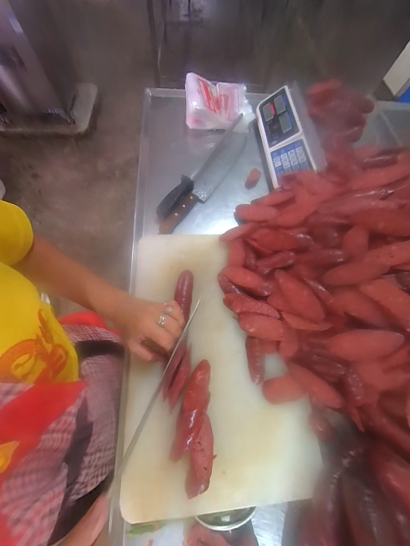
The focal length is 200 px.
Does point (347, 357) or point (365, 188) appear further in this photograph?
point (365, 188)

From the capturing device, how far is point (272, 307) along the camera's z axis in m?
0.341

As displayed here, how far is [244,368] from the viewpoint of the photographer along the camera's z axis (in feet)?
1.098

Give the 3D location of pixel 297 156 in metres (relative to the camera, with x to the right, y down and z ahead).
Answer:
(0.235, -0.295, 0.493)

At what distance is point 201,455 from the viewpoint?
26.5 cm

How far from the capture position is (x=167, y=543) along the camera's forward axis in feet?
0.872

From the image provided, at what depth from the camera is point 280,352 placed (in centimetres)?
33.5

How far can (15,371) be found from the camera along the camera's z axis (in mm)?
148

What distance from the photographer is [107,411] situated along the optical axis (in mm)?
290

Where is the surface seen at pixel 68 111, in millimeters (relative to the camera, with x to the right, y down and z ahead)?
(-1027, -1213, 1464)

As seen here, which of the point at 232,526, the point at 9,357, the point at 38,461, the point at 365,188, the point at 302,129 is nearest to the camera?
the point at 9,357

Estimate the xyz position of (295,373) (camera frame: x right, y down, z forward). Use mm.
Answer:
(151, 168, 325)

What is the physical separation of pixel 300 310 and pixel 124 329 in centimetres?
28.2

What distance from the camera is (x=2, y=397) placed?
14.0 centimetres

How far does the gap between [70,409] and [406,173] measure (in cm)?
59.6

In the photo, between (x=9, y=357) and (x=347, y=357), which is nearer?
(x=9, y=357)

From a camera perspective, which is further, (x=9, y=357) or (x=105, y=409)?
(x=105, y=409)

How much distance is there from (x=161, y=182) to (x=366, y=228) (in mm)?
573

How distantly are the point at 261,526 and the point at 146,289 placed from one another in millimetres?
396

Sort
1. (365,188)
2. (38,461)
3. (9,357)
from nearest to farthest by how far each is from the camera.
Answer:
(9,357) → (38,461) → (365,188)

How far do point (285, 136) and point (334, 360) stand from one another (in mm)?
551

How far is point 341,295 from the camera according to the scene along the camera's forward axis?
1.026ft

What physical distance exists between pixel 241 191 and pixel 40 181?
5.252 feet
